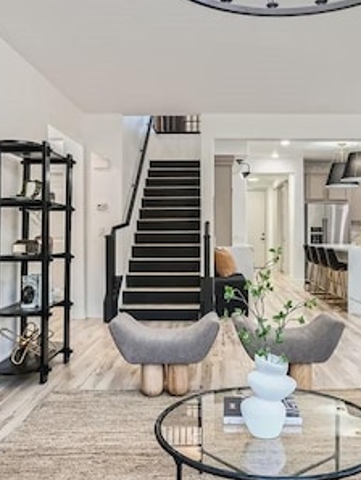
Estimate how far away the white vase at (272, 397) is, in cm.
196.0
